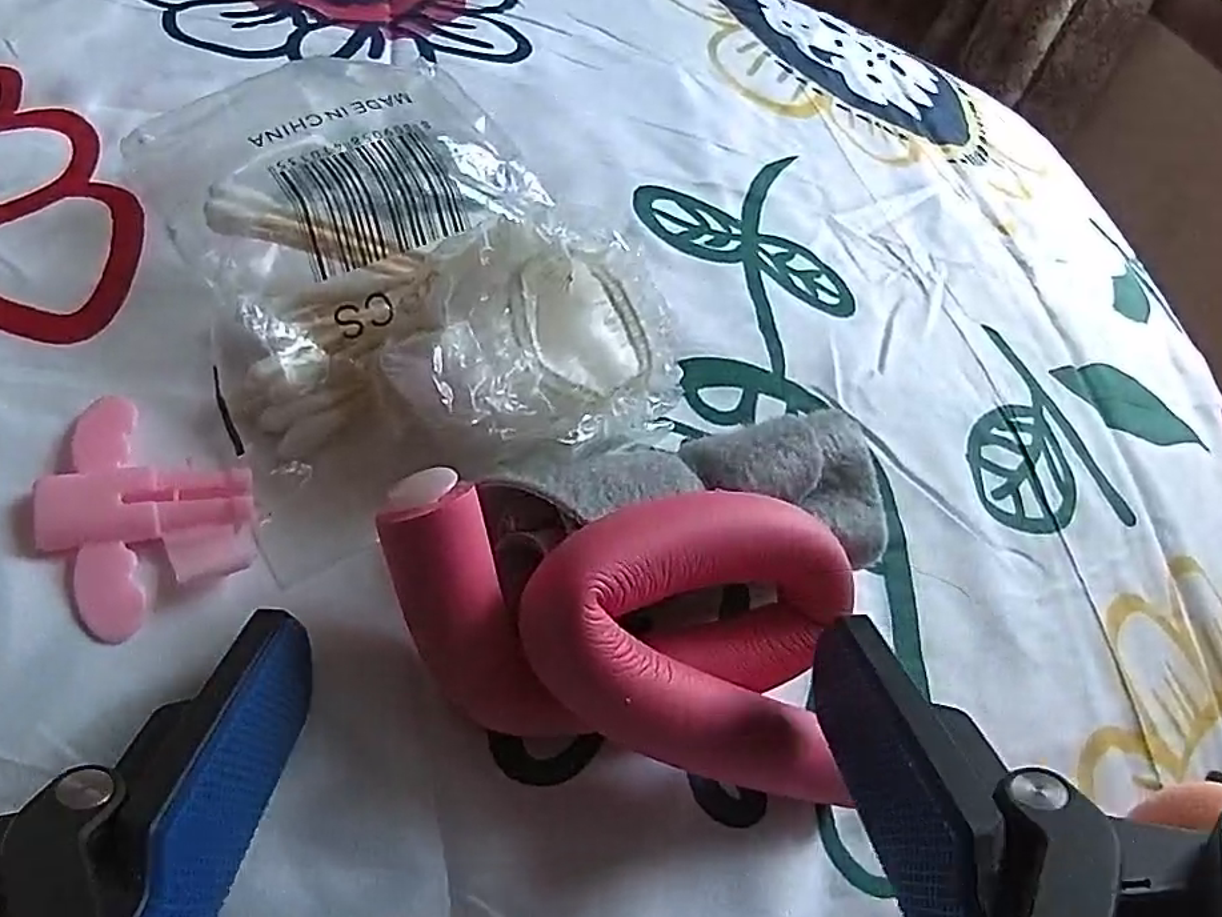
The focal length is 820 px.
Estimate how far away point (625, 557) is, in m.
0.111
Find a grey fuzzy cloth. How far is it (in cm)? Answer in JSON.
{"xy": [805, 457], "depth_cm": 15.1}
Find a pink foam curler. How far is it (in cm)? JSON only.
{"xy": [634, 693], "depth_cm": 10.6}
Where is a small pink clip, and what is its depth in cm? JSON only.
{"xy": [101, 507], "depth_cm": 12.0}
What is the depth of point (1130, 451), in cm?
24.1
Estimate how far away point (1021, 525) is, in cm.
19.8
